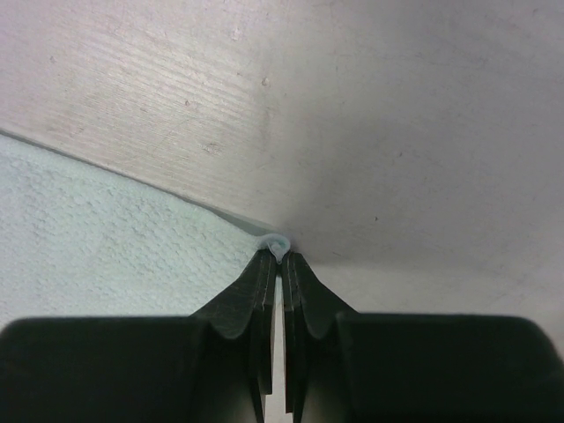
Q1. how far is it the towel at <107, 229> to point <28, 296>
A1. 8.2 centimetres

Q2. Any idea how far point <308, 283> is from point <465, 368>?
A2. 7.1 centimetres

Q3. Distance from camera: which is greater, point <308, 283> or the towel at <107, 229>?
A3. The towel at <107, 229>

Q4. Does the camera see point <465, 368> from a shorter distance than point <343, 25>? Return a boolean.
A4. True

